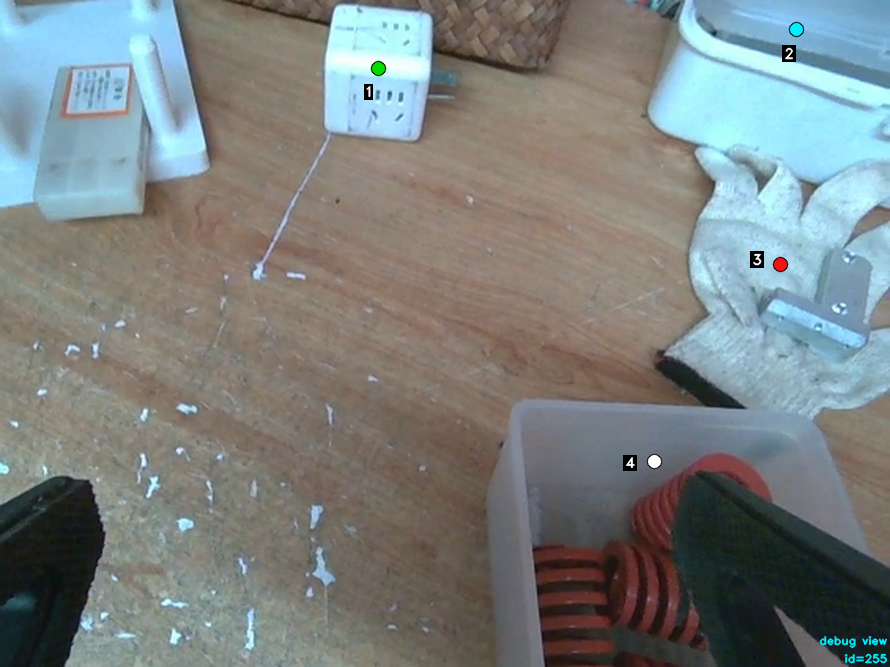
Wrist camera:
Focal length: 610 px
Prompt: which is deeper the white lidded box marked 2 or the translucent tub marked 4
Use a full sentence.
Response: Of the pair the white lidded box marked 2 and the translucent tub marked 4, the one farther out is the white lidded box.

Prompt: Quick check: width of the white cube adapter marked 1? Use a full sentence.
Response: A gripper closing on the white cube adapter marked 1 needs an opening of about 5.8 cm.

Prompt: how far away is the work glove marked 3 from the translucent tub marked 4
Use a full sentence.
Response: The straight-line distance between the translucent tub marked 4 and the work glove marked 3 is 17.5 cm.

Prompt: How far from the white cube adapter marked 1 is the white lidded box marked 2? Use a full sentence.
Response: The distance of the white lidded box marked 2 from the white cube adapter marked 1 is about 21.9 cm.

